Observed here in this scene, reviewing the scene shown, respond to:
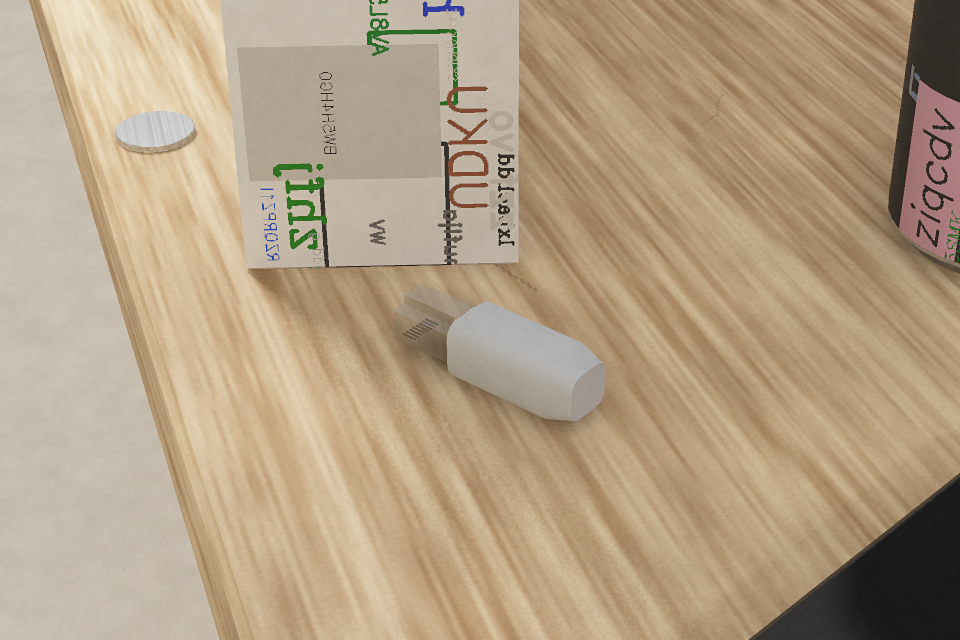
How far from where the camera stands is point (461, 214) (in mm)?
378

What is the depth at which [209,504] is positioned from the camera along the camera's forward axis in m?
0.317

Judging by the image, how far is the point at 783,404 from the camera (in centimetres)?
34.1

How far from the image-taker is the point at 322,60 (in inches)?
14.08

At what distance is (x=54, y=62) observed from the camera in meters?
0.505

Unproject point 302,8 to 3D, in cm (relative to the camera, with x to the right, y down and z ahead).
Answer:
(-3.6, -6.2, 35.1)

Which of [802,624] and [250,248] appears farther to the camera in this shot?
[250,248]

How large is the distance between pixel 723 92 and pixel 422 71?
12.4cm

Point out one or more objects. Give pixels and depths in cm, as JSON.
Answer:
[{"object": "plug", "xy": [503, 353], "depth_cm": 33.5}]

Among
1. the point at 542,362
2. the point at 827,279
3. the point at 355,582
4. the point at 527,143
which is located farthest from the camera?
the point at 527,143

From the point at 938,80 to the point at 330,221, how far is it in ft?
0.430

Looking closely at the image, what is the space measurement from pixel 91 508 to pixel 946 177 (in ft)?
4.347

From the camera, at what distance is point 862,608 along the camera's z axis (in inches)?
11.02

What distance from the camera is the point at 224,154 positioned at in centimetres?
43.1

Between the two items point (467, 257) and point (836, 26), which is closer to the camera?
point (467, 257)

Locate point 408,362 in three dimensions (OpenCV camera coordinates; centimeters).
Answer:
(-1.4, 0.9, 35.4)

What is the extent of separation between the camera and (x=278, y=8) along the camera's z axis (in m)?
0.351
